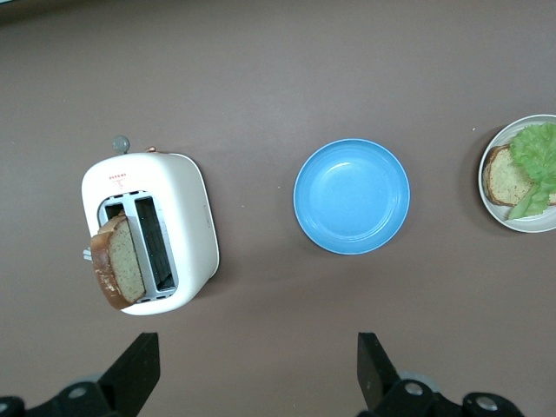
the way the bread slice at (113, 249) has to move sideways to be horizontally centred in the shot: right.
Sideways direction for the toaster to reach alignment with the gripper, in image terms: right.
